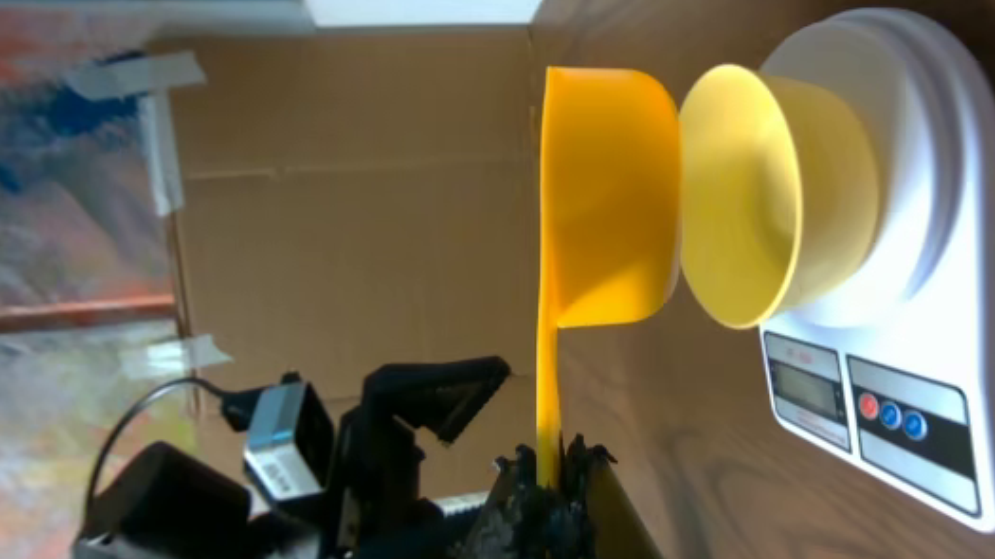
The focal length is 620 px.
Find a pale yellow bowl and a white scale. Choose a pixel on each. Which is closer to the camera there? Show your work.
Pale yellow bowl: at (745, 154), depth ≈ 32.3 cm
White scale: at (886, 355), depth ≈ 27.3 cm
Depths: 27.3 < 32.3
Answer: white scale
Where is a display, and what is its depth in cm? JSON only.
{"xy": [810, 391], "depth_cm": 33.7}
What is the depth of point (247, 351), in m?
0.987
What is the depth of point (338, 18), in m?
0.963
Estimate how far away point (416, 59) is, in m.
1.010
